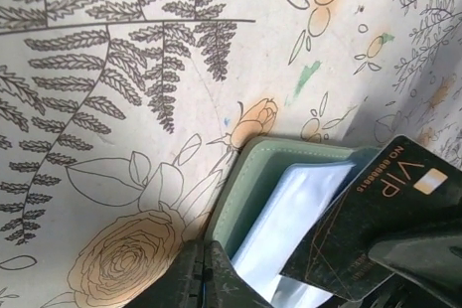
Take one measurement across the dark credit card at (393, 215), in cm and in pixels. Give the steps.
Actual size ~ 8.3 cm
Edges: (322, 287), (446, 163)
Apparent size = sqrt((446 - 322)**2 + (287 - 163)**2) = 175 px
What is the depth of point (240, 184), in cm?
14.1
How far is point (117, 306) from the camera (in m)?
0.142
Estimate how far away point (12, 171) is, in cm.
8.9
